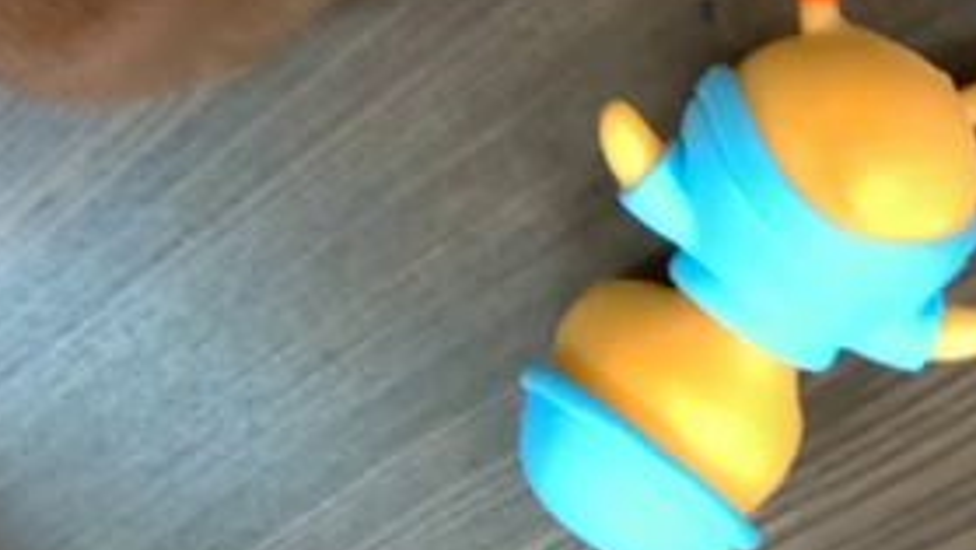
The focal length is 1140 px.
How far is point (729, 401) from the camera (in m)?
0.197
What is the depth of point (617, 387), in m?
0.197
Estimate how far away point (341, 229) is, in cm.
23.9
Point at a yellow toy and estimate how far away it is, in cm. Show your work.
Position in the image: (809, 197)
Edge pixels: (557, 518), (935, 67)
Span in the image = √((935 - 557)² + (518 - 67)²) = 588 px
Real span ≈ 10.0 cm
Distance from the camera = focal length · real span / span in the image = 1140 · 10.0 / 588 = 19.4 cm
